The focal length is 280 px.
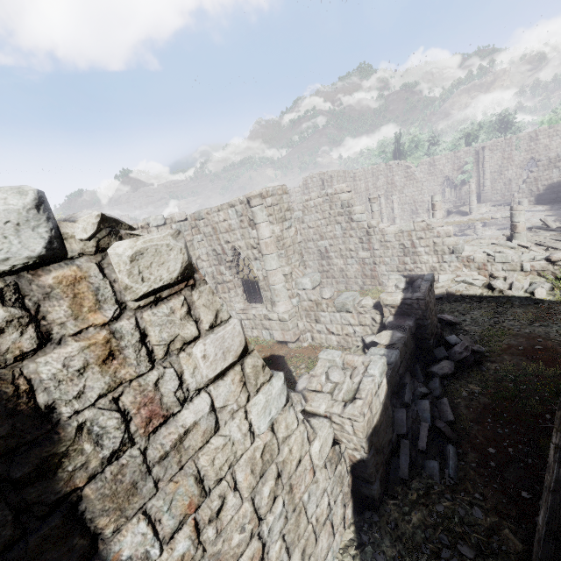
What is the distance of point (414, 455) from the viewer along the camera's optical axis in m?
5.71

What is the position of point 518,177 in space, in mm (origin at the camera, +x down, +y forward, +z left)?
(-11899, 32406, -27495)

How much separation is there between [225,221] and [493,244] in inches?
504

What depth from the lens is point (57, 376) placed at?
174cm

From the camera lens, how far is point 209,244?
1342cm

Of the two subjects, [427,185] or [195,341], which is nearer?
[195,341]

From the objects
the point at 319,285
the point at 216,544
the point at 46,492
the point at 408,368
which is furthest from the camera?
the point at 319,285

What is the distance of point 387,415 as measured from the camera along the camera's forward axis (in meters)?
5.46

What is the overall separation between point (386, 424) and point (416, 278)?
531 centimetres

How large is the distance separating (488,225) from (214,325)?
26316 mm

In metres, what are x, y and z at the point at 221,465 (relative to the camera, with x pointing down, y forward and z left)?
(1.81, 2.74, 0.58)

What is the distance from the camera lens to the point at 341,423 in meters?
4.79

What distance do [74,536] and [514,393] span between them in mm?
8452

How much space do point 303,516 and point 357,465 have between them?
4.89ft

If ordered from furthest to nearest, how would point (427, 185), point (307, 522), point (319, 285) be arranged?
point (427, 185), point (319, 285), point (307, 522)

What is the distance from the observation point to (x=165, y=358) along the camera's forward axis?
7.57 feet

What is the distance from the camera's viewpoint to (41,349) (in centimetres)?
169

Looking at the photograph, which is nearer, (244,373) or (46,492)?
(46,492)

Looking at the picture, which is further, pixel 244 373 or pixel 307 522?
pixel 307 522

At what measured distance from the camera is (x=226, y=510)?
2.79 meters

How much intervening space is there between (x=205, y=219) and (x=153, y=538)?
12086 millimetres

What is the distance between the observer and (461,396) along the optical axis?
277 inches

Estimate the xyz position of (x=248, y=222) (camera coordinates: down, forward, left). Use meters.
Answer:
(-2.39, 11.52, 1.31)
